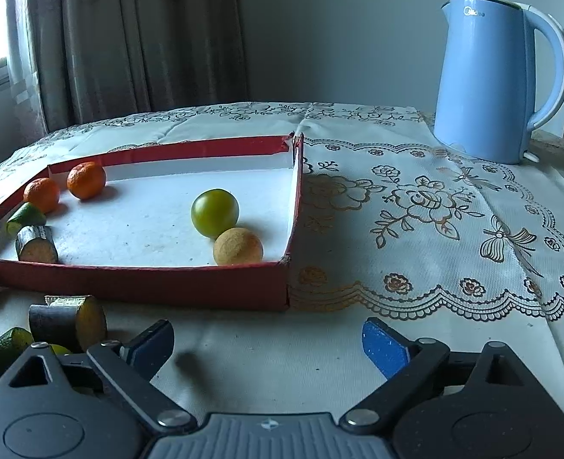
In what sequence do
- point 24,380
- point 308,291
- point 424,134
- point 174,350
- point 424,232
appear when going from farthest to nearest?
point 424,134
point 424,232
point 308,291
point 174,350
point 24,380

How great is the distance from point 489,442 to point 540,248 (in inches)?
9.65

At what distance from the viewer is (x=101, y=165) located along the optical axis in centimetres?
32.6

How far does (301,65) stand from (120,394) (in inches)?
49.37

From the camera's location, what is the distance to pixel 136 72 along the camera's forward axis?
2.826 feet

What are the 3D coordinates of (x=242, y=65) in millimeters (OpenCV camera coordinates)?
(-160, -700, 1233)

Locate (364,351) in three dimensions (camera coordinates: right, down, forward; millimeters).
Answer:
(39, 56, 138)

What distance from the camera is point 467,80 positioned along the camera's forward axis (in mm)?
343

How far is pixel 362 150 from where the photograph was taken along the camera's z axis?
1.225 ft

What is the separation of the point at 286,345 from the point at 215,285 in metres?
0.05

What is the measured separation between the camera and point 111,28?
72.8cm

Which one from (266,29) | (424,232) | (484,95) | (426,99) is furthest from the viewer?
(266,29)

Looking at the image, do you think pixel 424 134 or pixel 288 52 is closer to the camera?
pixel 424 134

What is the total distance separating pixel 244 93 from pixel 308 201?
1188 mm

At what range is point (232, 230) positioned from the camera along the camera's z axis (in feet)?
0.63

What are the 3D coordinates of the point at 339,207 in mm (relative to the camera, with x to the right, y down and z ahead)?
(48, -18, 264)

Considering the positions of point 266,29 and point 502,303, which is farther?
point 266,29

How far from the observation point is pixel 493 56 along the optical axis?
0.30m

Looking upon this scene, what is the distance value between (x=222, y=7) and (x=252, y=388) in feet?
4.56

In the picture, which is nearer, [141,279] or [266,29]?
[141,279]

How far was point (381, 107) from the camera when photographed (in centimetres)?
58.0

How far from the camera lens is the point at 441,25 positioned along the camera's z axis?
775 mm

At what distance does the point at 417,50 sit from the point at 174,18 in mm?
847
